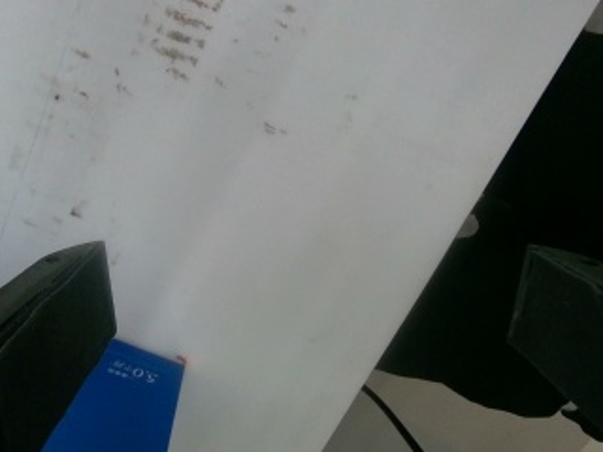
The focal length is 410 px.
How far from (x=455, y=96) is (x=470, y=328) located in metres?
0.300

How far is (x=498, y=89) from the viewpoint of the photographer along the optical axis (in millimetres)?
292

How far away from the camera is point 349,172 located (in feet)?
0.958

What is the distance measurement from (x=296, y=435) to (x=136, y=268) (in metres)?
0.196

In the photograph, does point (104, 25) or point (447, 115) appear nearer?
point (104, 25)

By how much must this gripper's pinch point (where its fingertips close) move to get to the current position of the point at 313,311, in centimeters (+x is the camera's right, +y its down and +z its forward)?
(0.8, 5.8, 20.3)

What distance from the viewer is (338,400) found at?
342 mm

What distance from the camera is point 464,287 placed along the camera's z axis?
0.492m

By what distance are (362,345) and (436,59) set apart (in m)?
0.218

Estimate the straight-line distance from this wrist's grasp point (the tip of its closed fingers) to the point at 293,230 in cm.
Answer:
18.3

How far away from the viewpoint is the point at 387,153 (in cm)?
29.2

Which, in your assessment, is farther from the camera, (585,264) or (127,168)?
(127,168)

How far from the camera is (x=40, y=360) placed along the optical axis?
0.065m

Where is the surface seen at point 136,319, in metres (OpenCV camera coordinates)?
(-0.123, 0.070, 0.296)

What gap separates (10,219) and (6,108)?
0.074m

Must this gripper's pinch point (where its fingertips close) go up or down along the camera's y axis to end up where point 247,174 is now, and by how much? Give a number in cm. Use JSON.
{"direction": "up", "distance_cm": 4.3}

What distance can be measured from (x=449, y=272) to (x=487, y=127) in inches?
9.43

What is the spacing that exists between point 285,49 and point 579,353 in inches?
9.41

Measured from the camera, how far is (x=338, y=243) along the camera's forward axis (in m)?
0.305

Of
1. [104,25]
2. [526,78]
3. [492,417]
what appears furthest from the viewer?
[492,417]

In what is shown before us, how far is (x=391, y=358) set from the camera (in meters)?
0.514

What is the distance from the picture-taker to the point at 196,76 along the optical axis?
25.9 cm

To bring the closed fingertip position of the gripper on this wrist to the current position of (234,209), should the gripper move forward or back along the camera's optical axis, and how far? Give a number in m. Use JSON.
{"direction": "forward", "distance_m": 0.172}

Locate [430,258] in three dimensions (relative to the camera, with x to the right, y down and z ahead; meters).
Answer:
(0.098, 0.025, 0.320)

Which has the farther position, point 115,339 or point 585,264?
point 115,339

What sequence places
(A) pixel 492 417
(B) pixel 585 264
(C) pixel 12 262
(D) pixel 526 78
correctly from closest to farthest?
(B) pixel 585 264 < (C) pixel 12 262 < (D) pixel 526 78 < (A) pixel 492 417

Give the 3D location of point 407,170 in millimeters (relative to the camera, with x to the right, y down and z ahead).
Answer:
(75, -40, 298)
